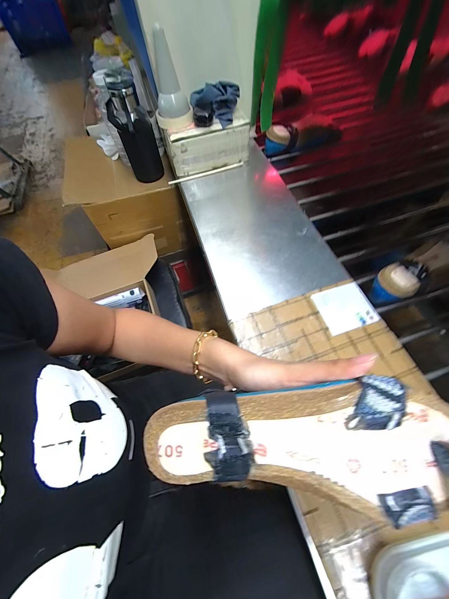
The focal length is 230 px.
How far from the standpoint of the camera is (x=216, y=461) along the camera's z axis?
0.17 metres

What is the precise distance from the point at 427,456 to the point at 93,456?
24.4 centimetres

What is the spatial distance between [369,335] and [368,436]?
0.25 metres

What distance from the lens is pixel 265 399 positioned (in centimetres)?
17.7

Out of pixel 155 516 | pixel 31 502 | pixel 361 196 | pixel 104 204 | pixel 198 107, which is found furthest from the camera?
pixel 104 204

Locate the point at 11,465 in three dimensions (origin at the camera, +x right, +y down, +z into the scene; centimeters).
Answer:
(-13.1, 10.2, 14.4)

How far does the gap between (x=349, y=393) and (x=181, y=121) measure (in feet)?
2.04

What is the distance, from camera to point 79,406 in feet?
0.62

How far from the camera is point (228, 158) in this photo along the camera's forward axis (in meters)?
0.59

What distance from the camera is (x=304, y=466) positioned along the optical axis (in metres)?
0.16

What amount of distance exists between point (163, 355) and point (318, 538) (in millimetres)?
272

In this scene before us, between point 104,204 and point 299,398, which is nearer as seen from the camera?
point 299,398

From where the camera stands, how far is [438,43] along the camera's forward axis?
32.88 inches

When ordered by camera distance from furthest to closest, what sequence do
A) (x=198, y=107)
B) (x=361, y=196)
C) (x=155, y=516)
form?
1. (x=361, y=196)
2. (x=198, y=107)
3. (x=155, y=516)

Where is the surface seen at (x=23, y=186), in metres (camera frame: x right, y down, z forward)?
(-1.724, -0.968, 2.000)

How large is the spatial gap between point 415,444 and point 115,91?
0.82 meters

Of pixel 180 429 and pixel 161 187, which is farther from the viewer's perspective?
pixel 161 187

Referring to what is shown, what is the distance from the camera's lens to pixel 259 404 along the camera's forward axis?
0.18m

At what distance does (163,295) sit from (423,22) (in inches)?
37.82

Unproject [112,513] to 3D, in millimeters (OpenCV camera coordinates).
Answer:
(-91, 174, 190)

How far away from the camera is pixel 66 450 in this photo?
17.0cm

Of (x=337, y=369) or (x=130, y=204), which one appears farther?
(x=130, y=204)

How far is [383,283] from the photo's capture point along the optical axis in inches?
15.95
